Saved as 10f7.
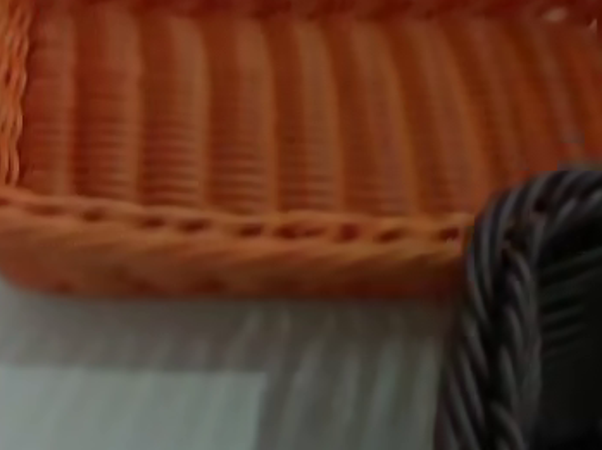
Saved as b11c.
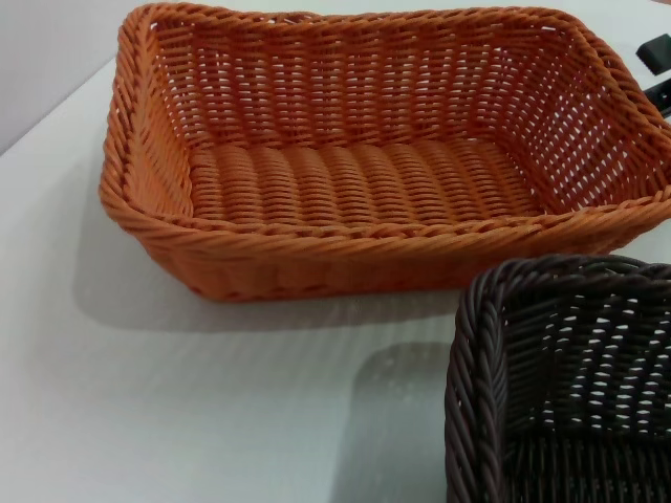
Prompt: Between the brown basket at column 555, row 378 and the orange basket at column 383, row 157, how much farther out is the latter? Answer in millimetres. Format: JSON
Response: {"answer_mm": 156}

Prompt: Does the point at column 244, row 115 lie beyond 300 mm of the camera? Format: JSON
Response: {"answer": true}

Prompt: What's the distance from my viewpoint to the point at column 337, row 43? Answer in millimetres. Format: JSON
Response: {"answer_mm": 419}

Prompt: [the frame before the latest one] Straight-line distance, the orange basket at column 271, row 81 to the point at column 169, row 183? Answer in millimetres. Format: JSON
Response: {"answer_mm": 62}

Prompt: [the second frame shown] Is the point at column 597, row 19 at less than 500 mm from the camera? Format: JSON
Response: {"answer": false}

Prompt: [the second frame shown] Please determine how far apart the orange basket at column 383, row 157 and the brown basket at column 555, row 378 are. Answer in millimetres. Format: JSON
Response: {"answer_mm": 211}

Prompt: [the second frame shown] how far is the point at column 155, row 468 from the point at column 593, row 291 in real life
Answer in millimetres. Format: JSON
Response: {"answer_mm": 208}

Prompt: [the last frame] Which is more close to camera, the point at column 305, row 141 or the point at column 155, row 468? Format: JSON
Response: {"answer": "point at column 155, row 468"}

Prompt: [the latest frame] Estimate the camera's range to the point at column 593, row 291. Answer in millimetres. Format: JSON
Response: {"answer_mm": 266}

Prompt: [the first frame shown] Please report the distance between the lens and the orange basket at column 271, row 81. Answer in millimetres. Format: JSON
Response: {"answer_mm": 398}

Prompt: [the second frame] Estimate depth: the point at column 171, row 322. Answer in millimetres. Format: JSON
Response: {"answer_mm": 351}

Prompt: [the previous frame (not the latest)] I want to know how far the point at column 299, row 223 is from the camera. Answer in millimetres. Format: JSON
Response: {"answer_mm": 267}

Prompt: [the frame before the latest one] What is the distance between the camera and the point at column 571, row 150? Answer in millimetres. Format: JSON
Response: {"answer_mm": 390}

